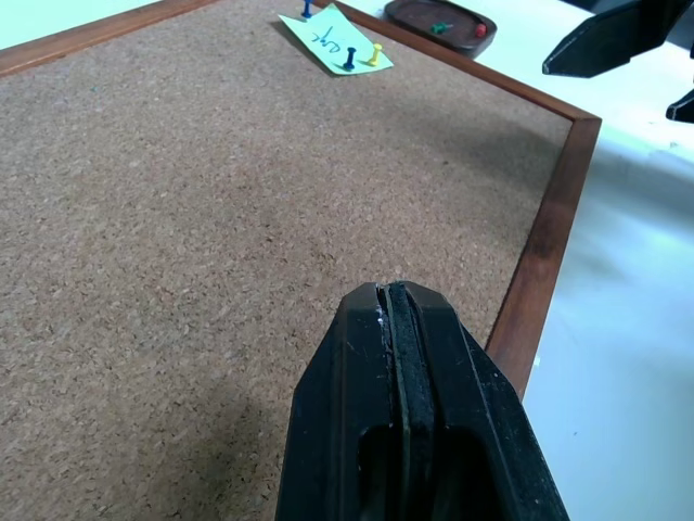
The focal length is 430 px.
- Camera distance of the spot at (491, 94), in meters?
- It's roughly 0.295 meters from the lens.
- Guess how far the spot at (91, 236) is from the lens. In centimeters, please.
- Looks like 16.0 centimeters.
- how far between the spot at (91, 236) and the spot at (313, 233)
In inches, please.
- Around 3.3 inches, point to point.
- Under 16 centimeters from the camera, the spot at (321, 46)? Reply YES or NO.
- NO
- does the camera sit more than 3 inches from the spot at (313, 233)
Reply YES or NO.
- YES
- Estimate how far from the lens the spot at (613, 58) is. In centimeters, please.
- It's roughly 22.1 centimeters from the lens.
